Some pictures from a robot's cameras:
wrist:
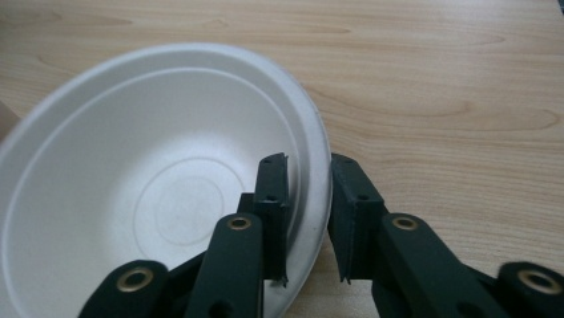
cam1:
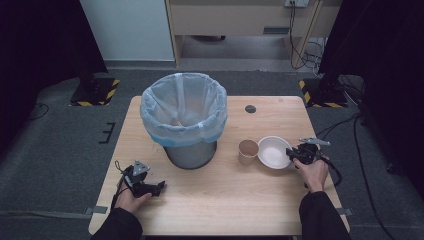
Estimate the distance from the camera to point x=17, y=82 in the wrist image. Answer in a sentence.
The distance between the lens and point x=17, y=82 in the wrist image is 8.6 inches.
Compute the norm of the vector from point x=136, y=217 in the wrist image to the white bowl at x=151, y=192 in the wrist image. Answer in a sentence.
Measured in 3D, the distance from point x=136, y=217 in the wrist image to the white bowl at x=151, y=192 in the wrist image is 0.5 inches.
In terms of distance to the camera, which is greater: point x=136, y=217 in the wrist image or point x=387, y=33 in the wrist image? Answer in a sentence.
Between point x=136, y=217 in the wrist image and point x=387, y=33 in the wrist image, the one lying at greater depth is point x=387, y=33 in the wrist image.
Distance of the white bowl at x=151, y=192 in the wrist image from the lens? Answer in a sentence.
The range from the camera to the white bowl at x=151, y=192 in the wrist image is 5.5 inches.
